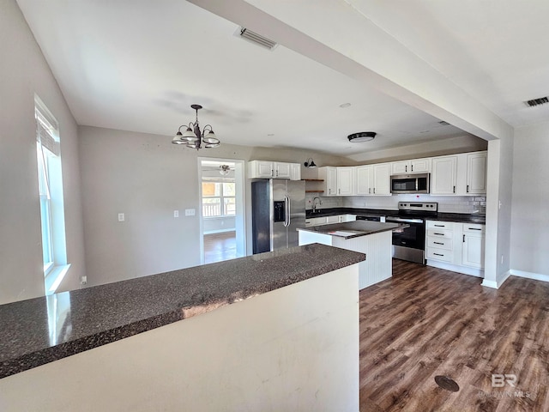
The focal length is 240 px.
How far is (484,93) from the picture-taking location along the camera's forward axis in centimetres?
257

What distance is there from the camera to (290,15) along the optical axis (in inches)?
43.1

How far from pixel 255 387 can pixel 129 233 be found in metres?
3.63

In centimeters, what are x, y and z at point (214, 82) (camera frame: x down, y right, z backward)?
(-114, -56, -224)

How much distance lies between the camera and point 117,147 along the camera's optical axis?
3732 millimetres

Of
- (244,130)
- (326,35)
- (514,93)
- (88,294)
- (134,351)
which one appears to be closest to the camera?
(134,351)

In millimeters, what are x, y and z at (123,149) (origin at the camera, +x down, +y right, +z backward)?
(-881, -2360, -3777)

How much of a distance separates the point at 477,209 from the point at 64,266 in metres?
6.22

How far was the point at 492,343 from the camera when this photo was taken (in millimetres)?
2244

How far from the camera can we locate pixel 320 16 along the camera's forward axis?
122cm

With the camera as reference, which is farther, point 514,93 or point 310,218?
point 310,218

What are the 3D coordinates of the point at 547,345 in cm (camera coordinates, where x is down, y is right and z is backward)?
(128, 250, -221)

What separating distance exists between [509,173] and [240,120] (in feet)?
13.9

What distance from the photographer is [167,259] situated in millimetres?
4172

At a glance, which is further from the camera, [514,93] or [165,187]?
[165,187]

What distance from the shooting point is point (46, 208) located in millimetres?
2252

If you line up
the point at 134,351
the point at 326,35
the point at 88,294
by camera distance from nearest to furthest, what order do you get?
the point at 134,351, the point at 88,294, the point at 326,35

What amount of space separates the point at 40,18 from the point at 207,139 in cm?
138

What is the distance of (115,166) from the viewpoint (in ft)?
12.2

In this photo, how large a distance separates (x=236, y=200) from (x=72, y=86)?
10.4 ft

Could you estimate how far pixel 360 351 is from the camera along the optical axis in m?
2.17

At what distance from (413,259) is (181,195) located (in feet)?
15.0
